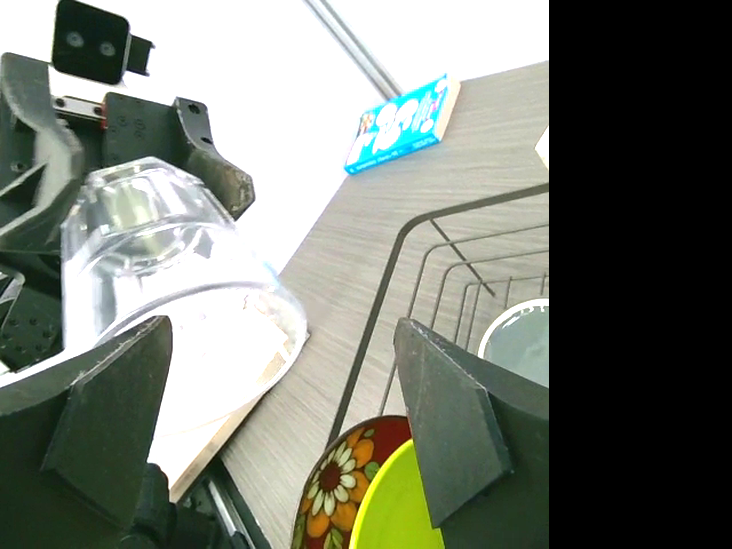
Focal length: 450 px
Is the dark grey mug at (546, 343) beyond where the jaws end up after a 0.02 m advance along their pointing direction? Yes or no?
Yes.
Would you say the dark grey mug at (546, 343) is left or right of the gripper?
Right.
